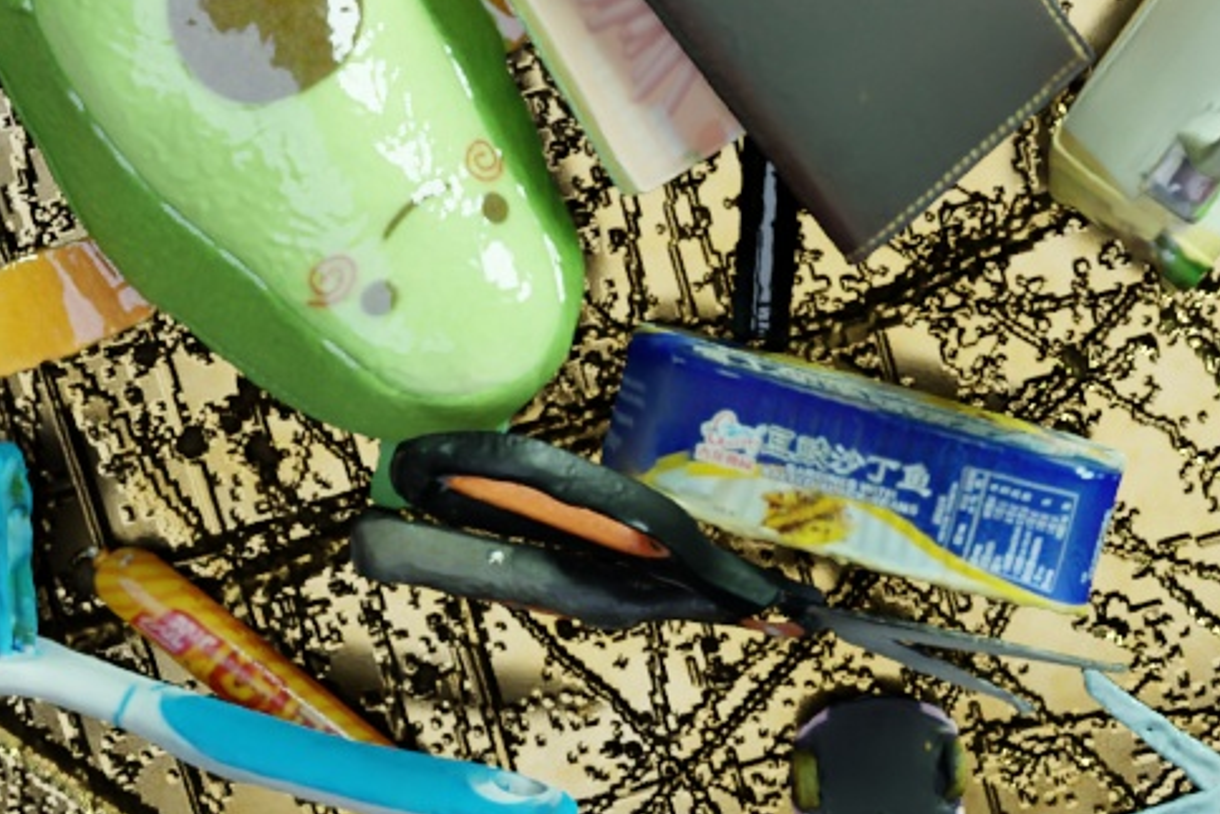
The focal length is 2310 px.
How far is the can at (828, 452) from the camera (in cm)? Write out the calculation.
Edges: (613, 406), (1103, 535)
Physical size parallel to the image plane ≈ 14.5 cm
Apparent size = sqrt((1103 - 613)^2 + (535 - 406)^2) = 507 px
Depth = focal length * physical size / apparent size = 2310 * 14.5 / 507 = 66.1 cm
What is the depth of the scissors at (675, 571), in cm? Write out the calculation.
Edges: (366, 512), (1096, 668)
Physical size parallel to the image plane ≈ 20.7 cm
Apparent size = sqrt((1096 - 366)^2 + (668 - 512)^2) = 746 px
Depth = focal length * physical size / apparent size = 2310 * 20.7 / 746 = 64.1 cm
